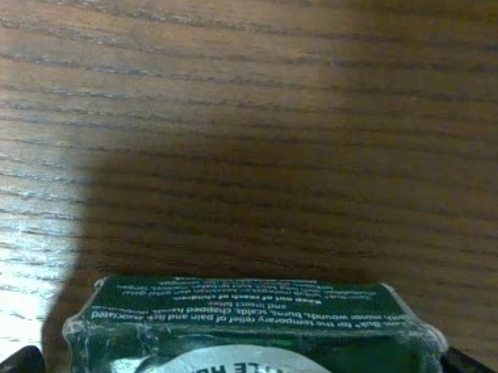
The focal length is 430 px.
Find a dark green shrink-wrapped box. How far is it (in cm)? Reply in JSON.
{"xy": [233, 368], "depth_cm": 6.9}
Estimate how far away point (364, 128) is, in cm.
8.8
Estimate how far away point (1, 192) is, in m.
0.093
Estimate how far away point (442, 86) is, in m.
0.086
